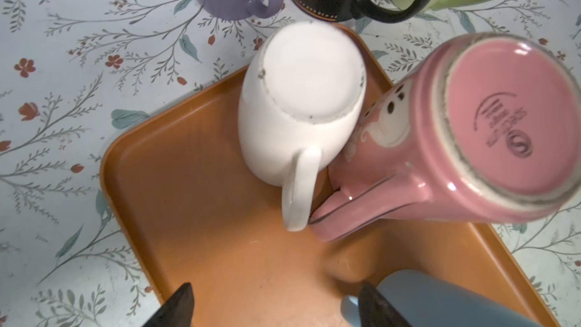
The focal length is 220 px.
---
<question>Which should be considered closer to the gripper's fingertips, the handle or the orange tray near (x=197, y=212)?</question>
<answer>The handle</answer>
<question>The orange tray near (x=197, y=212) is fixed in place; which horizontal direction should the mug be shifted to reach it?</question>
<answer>Left</answer>
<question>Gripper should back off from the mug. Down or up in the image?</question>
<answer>Down</answer>
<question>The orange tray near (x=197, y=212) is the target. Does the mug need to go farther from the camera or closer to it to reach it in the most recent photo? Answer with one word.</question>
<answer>Farther</answer>
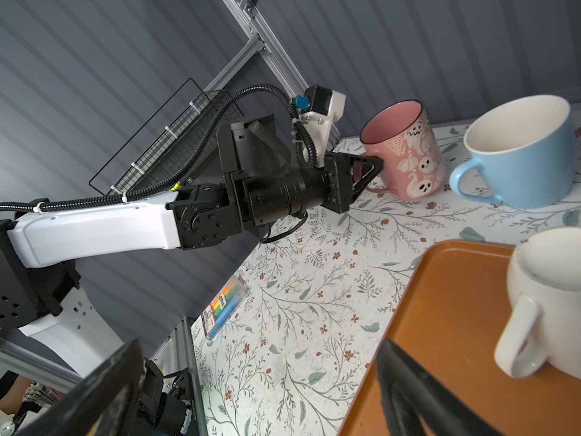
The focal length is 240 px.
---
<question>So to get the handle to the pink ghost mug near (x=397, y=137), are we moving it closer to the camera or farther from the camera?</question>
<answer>Farther</answer>
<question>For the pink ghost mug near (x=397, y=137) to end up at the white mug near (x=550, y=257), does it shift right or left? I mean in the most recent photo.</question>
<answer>Right</answer>
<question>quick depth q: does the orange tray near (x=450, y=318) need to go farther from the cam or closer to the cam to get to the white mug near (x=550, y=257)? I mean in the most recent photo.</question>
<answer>Closer</answer>
